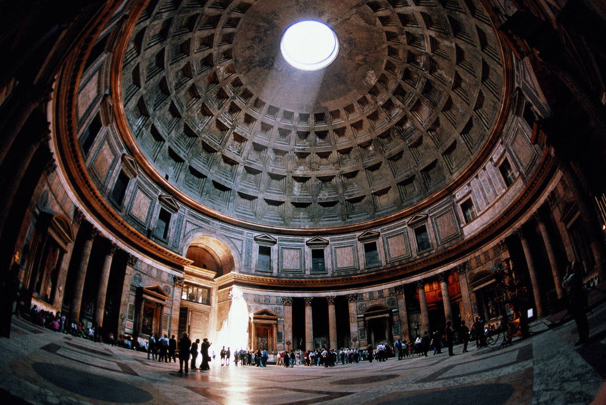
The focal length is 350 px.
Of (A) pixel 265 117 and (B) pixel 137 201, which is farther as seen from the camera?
(A) pixel 265 117

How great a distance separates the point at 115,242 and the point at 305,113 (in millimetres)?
18478

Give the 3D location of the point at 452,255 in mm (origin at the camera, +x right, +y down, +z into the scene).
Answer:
(10174, 3632, 24000)

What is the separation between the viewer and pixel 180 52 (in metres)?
23.4

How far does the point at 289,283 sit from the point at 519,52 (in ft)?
69.3

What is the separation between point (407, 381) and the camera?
6902mm

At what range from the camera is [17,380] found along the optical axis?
166 inches

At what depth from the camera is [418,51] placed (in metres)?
24.8

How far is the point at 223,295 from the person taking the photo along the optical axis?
26828 mm

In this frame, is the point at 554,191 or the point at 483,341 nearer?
the point at 483,341

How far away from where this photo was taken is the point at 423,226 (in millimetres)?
27031

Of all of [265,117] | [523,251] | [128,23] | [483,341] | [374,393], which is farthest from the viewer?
[265,117]

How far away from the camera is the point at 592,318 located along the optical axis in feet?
27.8

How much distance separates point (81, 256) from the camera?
17234 mm

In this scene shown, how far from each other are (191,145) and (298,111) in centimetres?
955

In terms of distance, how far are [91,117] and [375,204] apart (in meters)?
21.7

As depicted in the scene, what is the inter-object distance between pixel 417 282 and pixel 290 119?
1700 centimetres

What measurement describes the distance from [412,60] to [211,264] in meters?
22.1

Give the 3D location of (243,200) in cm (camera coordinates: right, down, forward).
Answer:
(-511, -15, 3006)

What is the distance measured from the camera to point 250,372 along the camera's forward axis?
14188mm

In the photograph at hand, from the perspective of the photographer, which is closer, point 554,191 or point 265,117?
point 554,191

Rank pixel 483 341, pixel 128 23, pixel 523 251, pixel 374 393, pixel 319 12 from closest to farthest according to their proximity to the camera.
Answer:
pixel 374 393, pixel 483 341, pixel 128 23, pixel 523 251, pixel 319 12

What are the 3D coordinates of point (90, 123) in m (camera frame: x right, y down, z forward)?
(-10.25, -3.81, 16.95)
